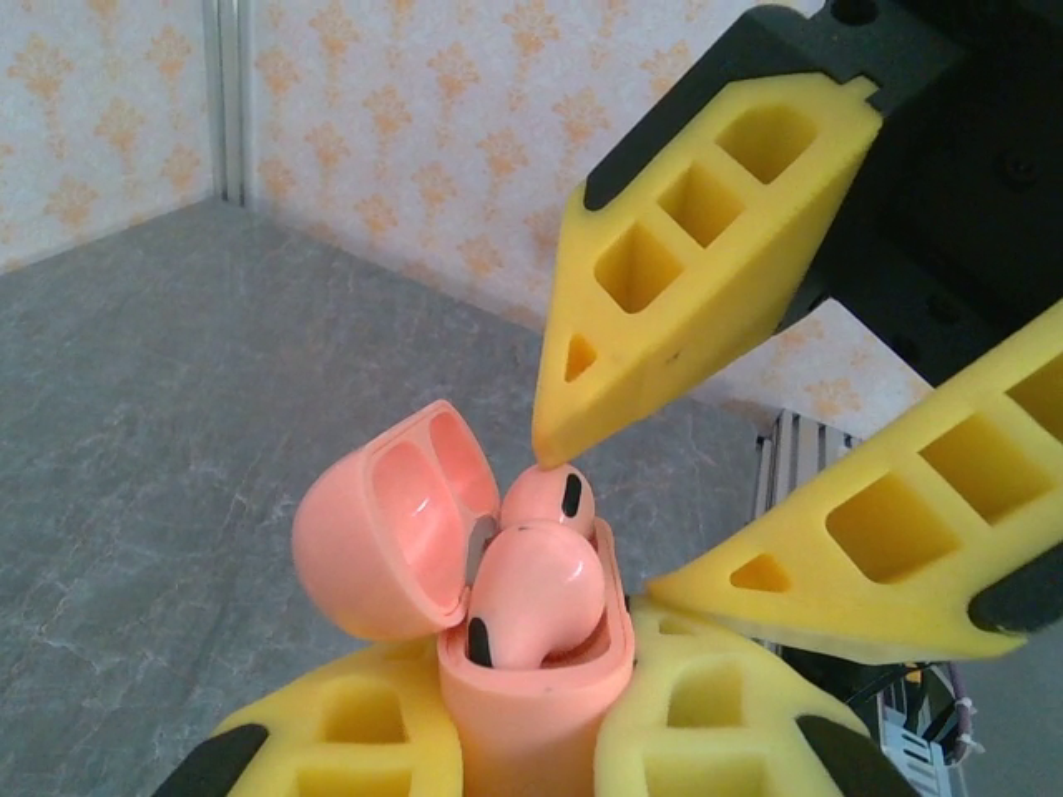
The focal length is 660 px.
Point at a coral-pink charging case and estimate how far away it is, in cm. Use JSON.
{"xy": [419, 474], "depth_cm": 8.6}
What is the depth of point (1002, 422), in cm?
7.1
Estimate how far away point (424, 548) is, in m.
0.077
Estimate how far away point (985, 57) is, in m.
0.088
